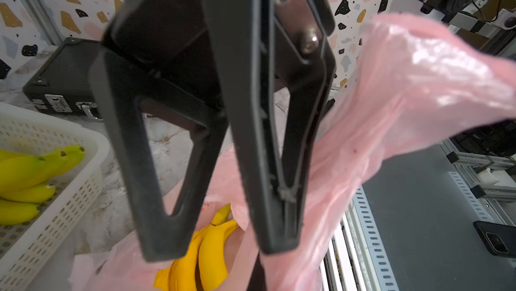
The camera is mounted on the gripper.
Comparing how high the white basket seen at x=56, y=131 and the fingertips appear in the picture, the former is higher.
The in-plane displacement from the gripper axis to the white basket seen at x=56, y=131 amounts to 33.2 cm left and 3.0 cm down.
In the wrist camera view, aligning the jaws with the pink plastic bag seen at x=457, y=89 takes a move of 4.5 cm right and 7.8 cm up.
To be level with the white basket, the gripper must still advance 21.0 cm.
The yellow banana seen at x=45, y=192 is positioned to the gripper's left.
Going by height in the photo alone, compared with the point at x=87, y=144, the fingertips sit lower.
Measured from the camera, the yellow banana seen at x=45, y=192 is 28.4 cm away.
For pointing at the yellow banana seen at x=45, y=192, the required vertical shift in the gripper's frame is down.
